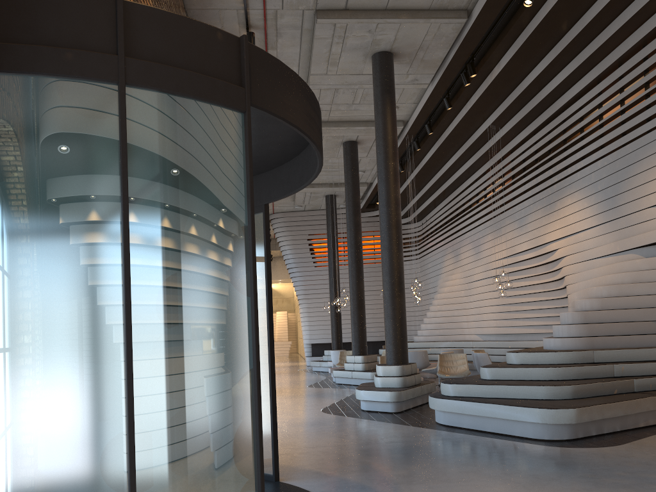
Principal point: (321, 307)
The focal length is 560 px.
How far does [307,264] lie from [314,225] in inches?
62.6

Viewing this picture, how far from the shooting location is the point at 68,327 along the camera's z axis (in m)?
2.31

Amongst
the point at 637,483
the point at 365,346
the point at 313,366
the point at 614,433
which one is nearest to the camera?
the point at 637,483

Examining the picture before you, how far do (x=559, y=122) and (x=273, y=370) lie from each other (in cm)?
849

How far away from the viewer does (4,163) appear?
89.8 inches

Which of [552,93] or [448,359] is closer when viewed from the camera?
[552,93]

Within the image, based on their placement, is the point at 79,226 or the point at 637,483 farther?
the point at 637,483

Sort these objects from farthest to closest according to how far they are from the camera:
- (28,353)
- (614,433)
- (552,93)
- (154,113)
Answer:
(552,93) → (614,433) → (154,113) → (28,353)

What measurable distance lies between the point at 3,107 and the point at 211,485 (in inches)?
71.5

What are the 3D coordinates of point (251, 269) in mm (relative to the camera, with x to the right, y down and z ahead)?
(-342, -184, 2760)

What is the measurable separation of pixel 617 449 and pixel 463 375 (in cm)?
523

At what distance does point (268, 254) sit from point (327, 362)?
45.0 ft

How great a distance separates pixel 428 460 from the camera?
5477mm

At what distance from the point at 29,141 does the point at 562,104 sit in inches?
400

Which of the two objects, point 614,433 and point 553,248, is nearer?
point 614,433

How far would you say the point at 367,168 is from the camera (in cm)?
1682

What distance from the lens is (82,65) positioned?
93.1 inches

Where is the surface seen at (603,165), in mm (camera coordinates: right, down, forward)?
(4564, -2288, 9131)

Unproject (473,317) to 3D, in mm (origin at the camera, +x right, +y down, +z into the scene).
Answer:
(4177, 283, 15491)

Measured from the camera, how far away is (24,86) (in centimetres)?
231

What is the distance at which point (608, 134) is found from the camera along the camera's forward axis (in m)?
8.97

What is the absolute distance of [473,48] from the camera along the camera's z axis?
9474 mm

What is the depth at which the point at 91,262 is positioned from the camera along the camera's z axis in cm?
235
